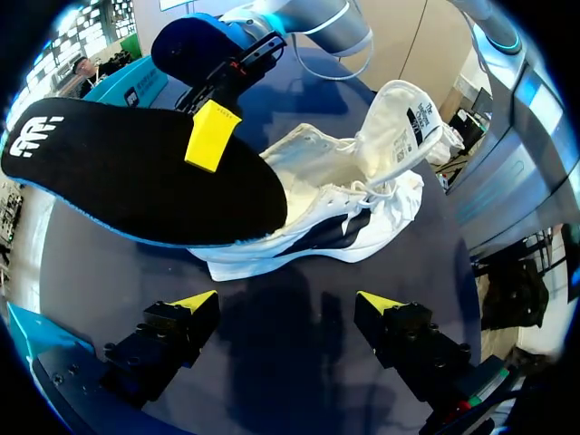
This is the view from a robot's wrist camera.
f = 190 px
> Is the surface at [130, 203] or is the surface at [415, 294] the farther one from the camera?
the surface at [415, 294]
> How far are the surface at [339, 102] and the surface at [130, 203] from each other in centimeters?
approximately 44.3 cm
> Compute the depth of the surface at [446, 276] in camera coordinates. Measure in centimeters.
approximately 20.7 cm
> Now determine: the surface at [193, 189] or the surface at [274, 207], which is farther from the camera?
the surface at [274, 207]
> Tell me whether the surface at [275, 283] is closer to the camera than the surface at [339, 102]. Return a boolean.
true
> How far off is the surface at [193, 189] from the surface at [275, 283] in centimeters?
approximately 14.0 cm
